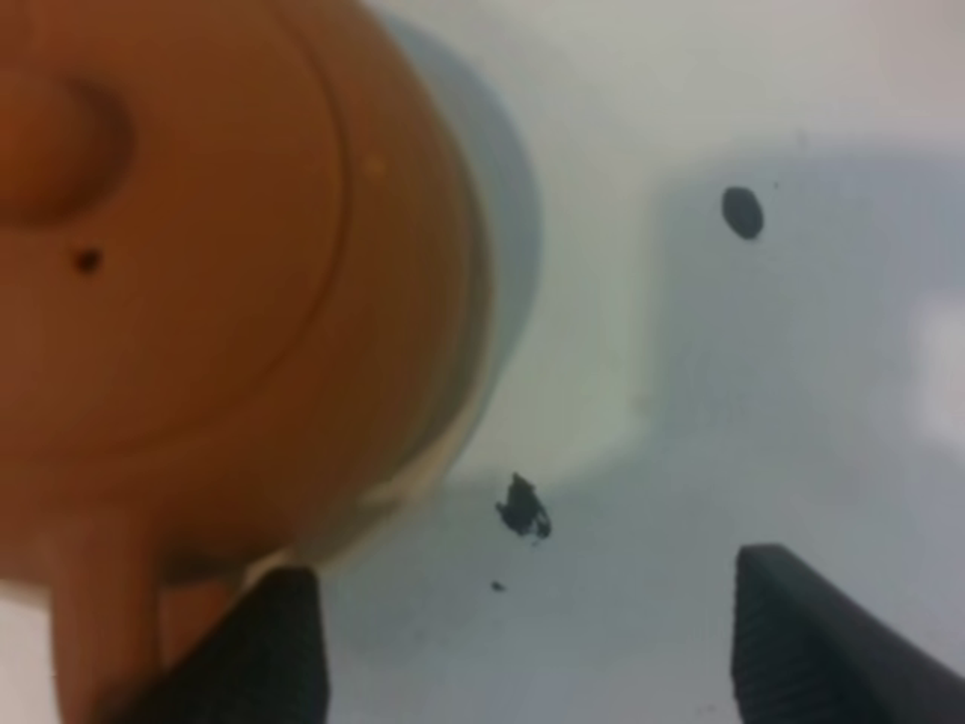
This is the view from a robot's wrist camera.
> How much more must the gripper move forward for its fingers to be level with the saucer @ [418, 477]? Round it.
The axial distance from the jaws to the saucer @ [418, 477] is 4 cm.
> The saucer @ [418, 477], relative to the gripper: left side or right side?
To center on the saucer @ [418, 477], the arm must translate left.
